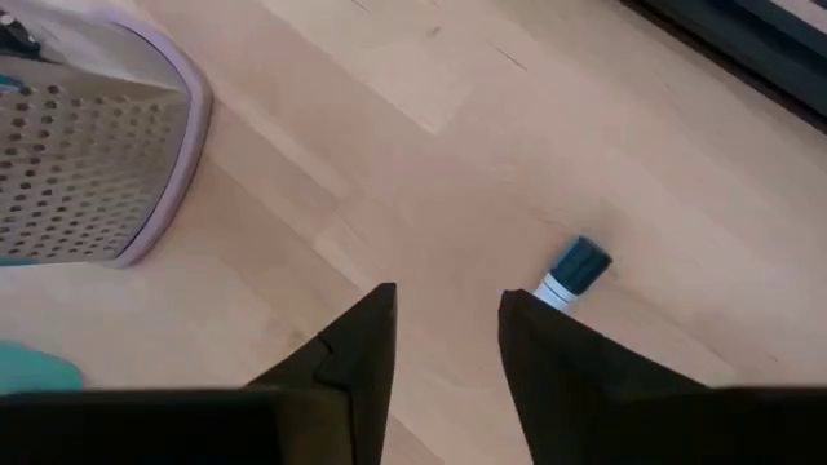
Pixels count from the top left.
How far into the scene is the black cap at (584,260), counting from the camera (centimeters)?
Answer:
20 centimeters.
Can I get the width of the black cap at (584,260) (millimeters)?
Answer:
26 millimeters.
